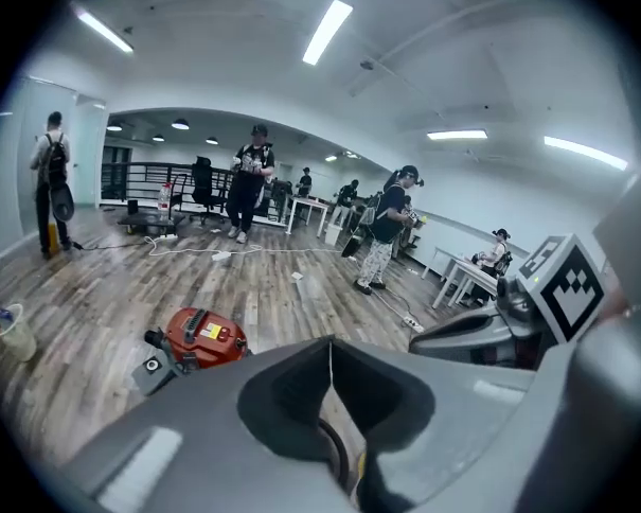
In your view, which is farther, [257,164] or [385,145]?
[385,145]

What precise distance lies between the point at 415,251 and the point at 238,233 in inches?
164.68

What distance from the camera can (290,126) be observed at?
270.3cm

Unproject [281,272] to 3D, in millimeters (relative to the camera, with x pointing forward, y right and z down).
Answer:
(1785, -448, 186)

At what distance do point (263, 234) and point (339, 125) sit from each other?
2.795 metres

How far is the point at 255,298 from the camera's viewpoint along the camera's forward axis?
1.292 meters

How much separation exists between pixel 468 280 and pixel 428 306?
3.445 ft

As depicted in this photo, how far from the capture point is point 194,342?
15.90 inches

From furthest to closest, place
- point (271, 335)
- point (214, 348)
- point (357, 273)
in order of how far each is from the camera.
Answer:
point (357, 273) → point (271, 335) → point (214, 348)

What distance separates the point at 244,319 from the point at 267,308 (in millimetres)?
214

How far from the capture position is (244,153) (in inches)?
70.84

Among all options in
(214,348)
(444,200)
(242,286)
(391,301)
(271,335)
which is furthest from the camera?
(444,200)

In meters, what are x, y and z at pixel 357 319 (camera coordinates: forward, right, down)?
(1.365, 0.337, 0.578)

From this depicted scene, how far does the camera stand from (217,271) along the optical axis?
4.789 feet

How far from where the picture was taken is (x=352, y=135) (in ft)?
9.907

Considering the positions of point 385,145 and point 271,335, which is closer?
point 271,335

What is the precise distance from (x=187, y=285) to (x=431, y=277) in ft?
13.853

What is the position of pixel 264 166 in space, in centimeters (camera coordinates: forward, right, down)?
(190.3, -74.2, -117.8)

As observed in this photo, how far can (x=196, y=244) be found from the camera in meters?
1.816

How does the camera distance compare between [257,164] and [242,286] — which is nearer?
[242,286]

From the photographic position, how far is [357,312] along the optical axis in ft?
4.816

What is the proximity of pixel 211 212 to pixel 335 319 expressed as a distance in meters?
3.116

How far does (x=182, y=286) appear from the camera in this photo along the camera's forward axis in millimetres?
1121
